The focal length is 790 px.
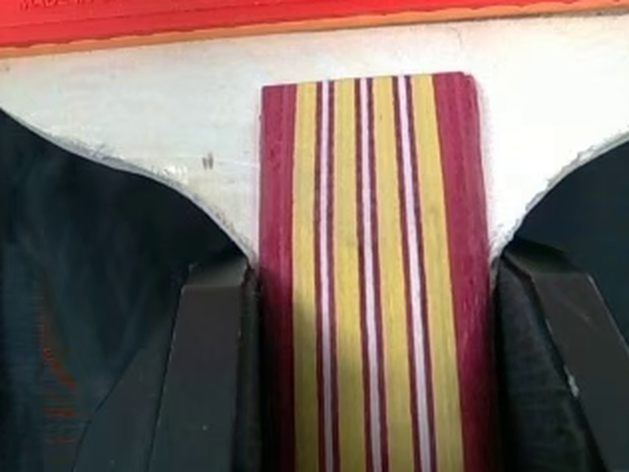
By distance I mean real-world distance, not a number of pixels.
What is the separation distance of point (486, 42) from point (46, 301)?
0.074 metres

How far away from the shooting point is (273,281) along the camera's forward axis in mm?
84

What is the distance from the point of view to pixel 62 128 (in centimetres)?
9.8

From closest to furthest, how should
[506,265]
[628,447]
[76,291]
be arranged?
[628,447]
[506,265]
[76,291]

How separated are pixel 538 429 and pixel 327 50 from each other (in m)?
0.052

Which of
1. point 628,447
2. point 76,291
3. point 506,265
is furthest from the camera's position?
point 76,291

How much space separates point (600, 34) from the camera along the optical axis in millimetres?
96

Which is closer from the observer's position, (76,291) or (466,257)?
(466,257)

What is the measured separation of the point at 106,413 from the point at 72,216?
0.065 meters

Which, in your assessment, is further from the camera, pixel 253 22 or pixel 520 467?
pixel 253 22

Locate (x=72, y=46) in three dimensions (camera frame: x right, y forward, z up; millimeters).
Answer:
(-32, 101, 25)

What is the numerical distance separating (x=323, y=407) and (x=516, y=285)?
23 millimetres

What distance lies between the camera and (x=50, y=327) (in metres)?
0.118

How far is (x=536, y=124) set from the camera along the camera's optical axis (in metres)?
0.093

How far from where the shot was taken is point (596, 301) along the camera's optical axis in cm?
7.4

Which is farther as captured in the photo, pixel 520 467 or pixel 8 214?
pixel 8 214

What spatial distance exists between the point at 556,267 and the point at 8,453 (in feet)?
0.259

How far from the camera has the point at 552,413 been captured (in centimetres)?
6.8

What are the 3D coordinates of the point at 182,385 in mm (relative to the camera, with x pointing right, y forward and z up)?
(-11, 66, -12)

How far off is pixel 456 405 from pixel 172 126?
0.047 m

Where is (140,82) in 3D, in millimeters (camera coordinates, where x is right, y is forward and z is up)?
(-22, 99, 20)

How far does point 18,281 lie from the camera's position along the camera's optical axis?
0.120 meters

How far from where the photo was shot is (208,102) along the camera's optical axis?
97 millimetres
